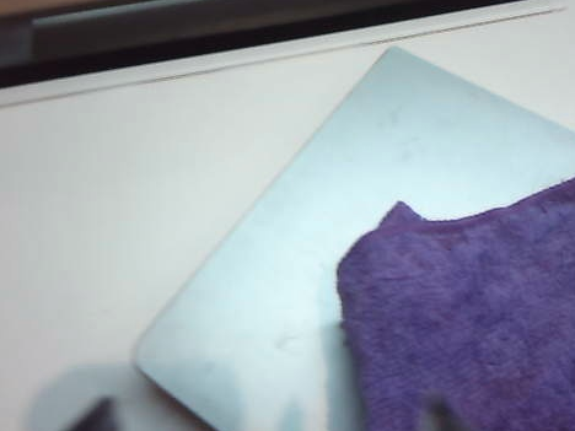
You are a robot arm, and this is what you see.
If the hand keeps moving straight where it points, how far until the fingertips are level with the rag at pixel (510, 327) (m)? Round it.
~0.09 metres

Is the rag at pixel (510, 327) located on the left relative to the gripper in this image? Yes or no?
No

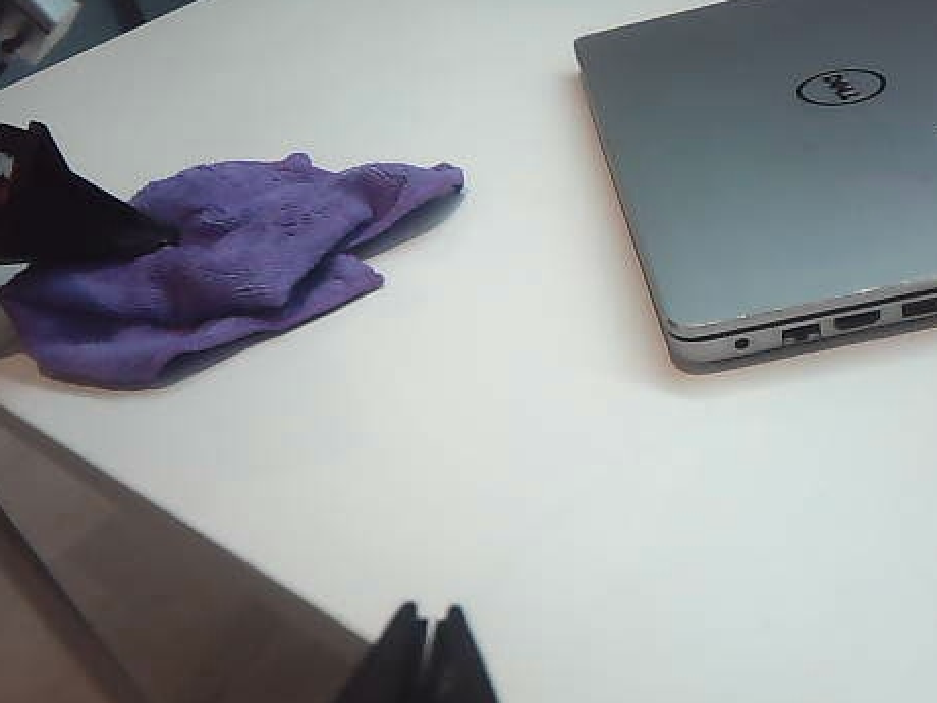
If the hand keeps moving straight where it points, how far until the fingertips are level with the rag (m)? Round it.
~0.29 metres

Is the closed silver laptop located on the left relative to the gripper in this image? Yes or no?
No

